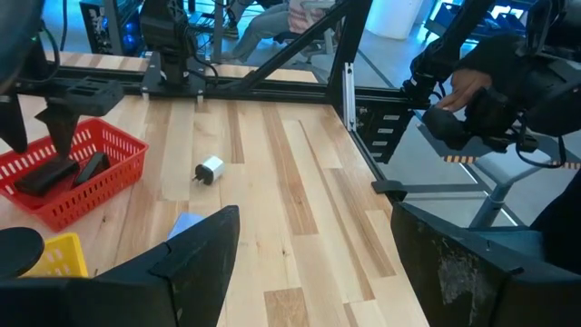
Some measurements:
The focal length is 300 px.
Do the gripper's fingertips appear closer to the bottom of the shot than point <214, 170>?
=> yes
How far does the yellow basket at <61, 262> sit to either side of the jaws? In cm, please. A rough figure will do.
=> left by 24
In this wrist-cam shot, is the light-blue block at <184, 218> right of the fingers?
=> no
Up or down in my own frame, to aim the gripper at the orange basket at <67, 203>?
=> down
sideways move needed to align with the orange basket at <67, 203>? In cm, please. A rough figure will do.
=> left by 27
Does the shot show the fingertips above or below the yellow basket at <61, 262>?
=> above
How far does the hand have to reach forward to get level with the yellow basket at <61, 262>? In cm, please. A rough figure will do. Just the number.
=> 14
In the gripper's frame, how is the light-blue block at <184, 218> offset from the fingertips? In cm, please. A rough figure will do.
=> left by 14, down by 13, forward by 22
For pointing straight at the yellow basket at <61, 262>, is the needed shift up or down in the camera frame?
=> down
